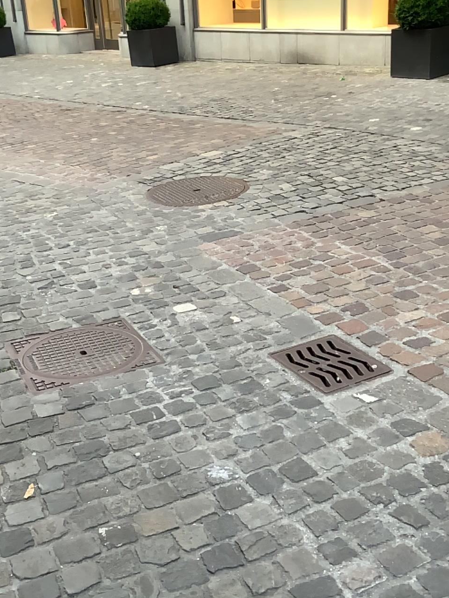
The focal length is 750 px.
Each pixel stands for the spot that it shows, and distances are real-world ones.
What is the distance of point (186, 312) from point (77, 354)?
580mm

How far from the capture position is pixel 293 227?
4.38 metres

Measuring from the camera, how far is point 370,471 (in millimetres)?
2157

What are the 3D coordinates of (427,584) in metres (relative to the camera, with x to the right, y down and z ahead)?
(0.47, 0.66, 1.73)

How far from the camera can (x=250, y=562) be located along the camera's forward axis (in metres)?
1.84

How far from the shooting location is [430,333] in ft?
9.71

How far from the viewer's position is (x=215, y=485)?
2.15 m

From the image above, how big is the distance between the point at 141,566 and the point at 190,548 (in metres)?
0.13

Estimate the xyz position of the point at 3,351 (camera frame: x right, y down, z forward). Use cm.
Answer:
(-88, 21, 303)

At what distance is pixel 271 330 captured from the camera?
3.12m

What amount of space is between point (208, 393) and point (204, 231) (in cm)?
193

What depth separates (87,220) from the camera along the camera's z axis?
475 cm

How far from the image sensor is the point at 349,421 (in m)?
2.42

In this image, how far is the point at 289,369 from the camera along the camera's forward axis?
279cm

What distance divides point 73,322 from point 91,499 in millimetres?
1288

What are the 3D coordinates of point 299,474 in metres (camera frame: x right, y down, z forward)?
(0.22, 0.51, 2.17)
